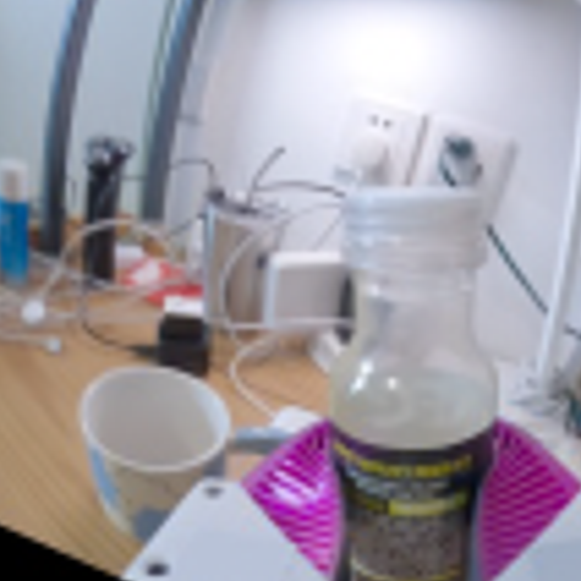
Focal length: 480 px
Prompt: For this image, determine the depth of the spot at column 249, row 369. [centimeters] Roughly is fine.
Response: 43

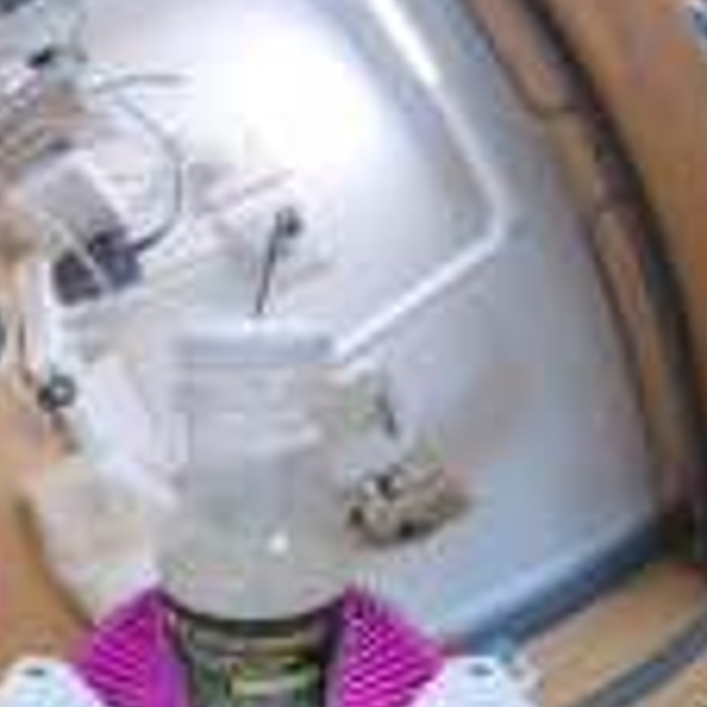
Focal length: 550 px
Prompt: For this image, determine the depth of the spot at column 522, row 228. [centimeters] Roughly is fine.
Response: 45

